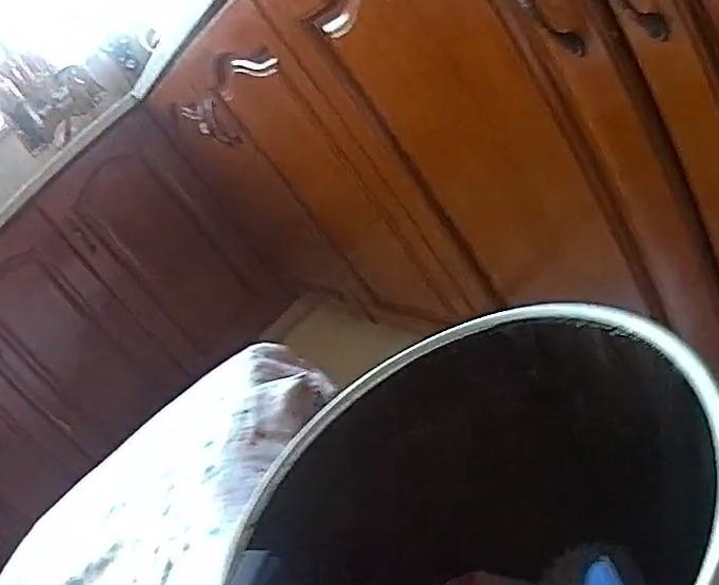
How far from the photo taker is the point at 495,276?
0.789 m

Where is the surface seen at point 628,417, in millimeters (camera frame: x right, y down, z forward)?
(106, 47, 236)

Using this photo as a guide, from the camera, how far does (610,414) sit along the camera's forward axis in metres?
0.246

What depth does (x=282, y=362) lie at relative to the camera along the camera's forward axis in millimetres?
651

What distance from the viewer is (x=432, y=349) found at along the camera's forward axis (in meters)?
0.281

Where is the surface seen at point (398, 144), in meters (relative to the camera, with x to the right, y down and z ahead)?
(0.042, -0.171, 0.735)

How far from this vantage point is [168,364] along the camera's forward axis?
5.262 ft

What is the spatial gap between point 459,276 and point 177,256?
933mm

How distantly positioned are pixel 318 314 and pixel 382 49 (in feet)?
3.357

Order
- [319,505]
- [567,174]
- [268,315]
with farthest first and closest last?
[268,315] > [567,174] > [319,505]

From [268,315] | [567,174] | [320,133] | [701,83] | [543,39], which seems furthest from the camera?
[268,315]

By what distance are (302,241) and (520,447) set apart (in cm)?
105.8

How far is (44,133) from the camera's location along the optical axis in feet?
5.642

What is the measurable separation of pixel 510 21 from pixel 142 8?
1652 mm

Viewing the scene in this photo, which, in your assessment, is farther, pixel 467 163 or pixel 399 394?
pixel 467 163

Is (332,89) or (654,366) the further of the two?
(332,89)

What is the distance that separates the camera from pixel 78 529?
1.420ft

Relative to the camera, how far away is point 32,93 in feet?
5.501

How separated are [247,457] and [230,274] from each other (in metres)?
1.313

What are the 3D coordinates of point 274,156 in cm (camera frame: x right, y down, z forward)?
(-14.5, -23.0, 107.4)

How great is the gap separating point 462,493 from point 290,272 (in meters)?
1.333

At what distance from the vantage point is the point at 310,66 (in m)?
0.744

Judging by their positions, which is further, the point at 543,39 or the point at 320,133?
the point at 320,133
